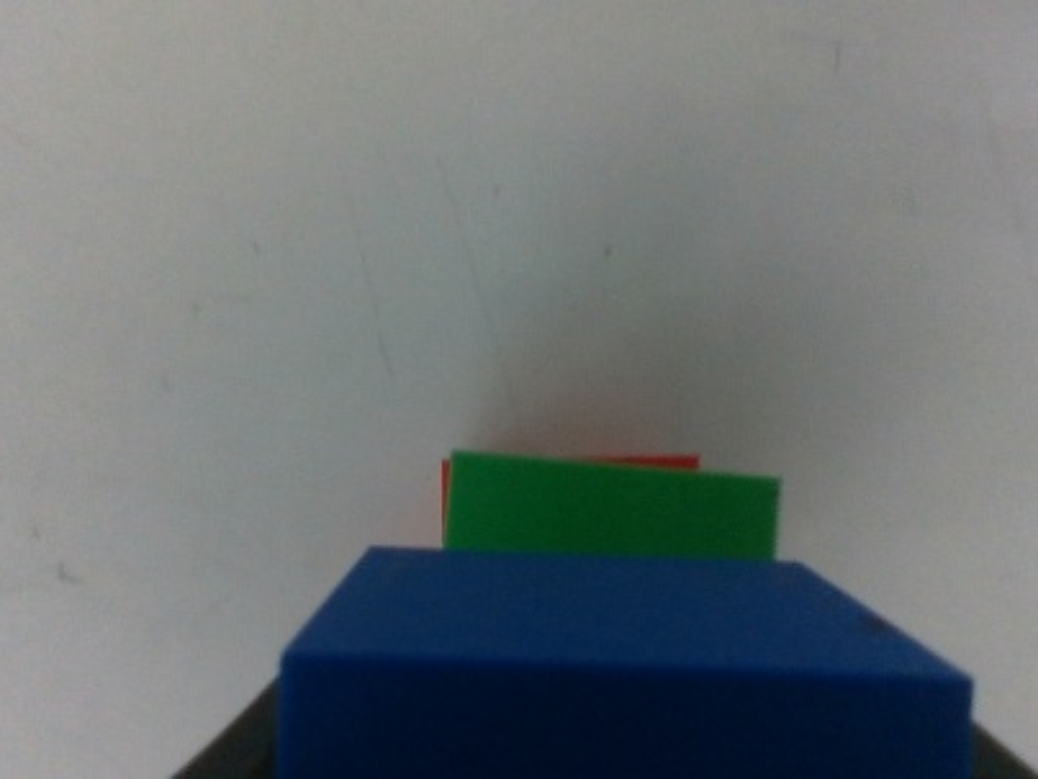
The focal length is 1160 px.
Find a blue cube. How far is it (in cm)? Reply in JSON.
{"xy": [623, 749], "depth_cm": 9.4}
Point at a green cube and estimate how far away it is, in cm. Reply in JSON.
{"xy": [610, 505], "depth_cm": 17.8}
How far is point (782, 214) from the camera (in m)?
0.279
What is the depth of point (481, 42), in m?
0.278
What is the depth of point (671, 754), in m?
0.094
